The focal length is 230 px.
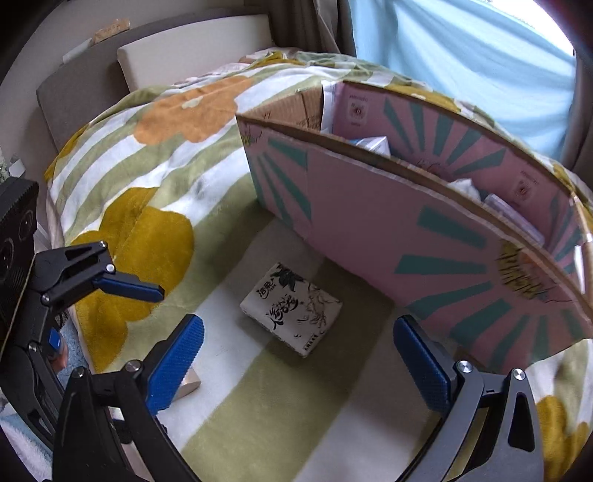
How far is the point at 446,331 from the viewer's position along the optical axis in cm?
13.4

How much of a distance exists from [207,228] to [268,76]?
41.2 centimetres

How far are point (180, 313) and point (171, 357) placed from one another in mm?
114

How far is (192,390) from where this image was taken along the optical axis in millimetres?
131

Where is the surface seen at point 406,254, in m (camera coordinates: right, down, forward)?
(0.066, 0.002, 0.126)

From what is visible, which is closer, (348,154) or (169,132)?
(348,154)

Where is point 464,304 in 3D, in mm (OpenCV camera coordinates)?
(104, 33, 110)

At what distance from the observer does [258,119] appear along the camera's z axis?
0.143 m

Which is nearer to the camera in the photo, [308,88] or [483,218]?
[483,218]

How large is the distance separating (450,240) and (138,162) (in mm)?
451

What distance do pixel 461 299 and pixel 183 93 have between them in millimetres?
615

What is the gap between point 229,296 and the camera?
0.185 m

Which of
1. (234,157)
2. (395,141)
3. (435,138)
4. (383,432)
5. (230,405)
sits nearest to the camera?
(383,432)

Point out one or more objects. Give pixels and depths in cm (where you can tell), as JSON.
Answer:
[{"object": "box", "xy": [408, 237], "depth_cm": 11.7}, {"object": "headboard cushion", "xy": [178, 63]}, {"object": "tissue pack", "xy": [293, 308], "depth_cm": 15.6}]

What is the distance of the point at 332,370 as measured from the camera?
14.4cm

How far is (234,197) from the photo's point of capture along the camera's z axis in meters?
0.243

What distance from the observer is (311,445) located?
11.0cm

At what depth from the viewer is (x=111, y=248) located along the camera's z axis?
0.231 meters
